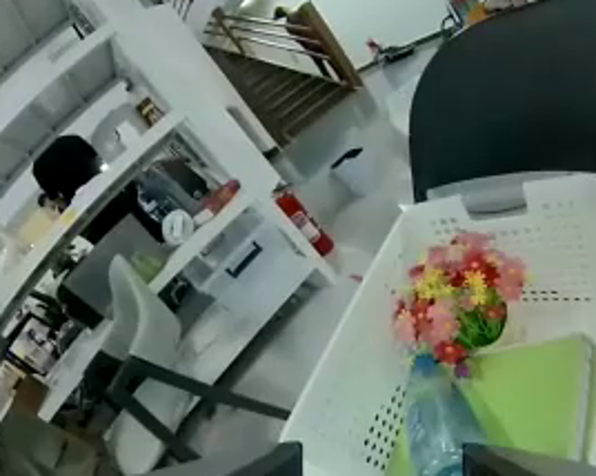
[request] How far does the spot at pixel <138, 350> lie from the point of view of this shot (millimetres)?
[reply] About 813 millimetres.
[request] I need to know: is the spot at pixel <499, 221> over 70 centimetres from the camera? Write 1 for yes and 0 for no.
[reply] 0
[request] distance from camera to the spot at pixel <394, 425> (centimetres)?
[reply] 35.3 centimetres or so.
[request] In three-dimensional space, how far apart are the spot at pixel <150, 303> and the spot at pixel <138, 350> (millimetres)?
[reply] It comes to 155 millimetres.
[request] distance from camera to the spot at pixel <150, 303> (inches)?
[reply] 36.8 inches or so.
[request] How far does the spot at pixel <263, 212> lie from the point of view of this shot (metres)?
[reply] Approximately 1.473 metres.
